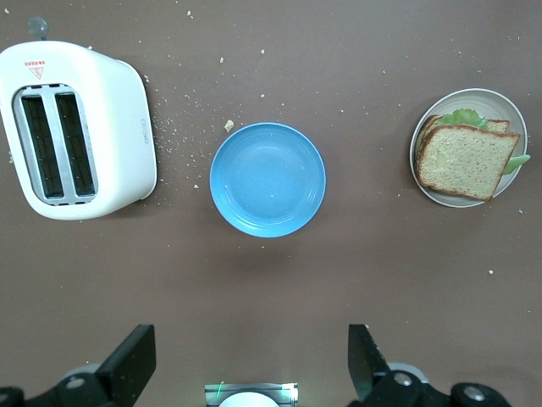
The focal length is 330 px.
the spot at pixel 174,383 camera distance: 683 mm
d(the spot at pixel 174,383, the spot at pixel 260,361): 190 mm
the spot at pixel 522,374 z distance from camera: 682 mm
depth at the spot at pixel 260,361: 672 mm
